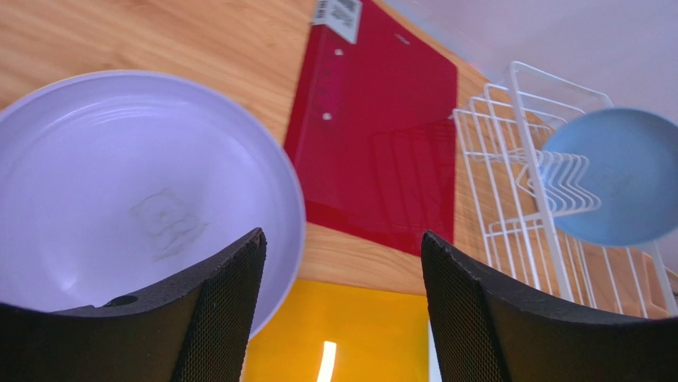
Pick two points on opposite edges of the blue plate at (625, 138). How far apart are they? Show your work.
True size: about 19.8 cm
Edge pixels: (610, 109), (610, 245)
Size in the image = 245 - 109 = 136 px
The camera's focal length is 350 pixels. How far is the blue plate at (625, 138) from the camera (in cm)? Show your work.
Distance from the camera = focal length * true size / size in the image = 350 * 19.8 / 136 = 51.0 cm
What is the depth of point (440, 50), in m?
0.525
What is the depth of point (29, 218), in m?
0.204
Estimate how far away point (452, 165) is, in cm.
47.0
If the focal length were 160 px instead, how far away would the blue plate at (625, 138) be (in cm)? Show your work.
Distance from the camera = focal length * true size / size in the image = 160 * 19.8 / 136 = 23.3 cm
